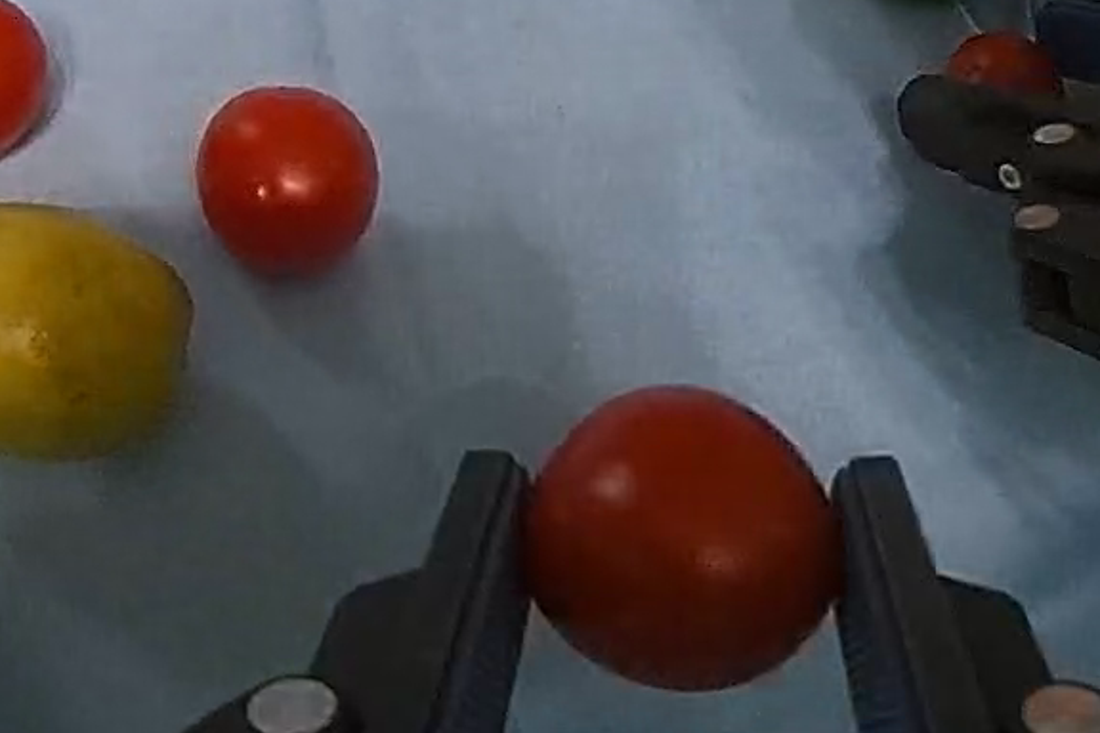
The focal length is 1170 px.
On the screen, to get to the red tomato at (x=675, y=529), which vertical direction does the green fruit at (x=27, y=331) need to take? Down
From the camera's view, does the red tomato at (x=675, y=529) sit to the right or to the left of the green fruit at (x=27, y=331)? Right
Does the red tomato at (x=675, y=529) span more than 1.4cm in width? Yes
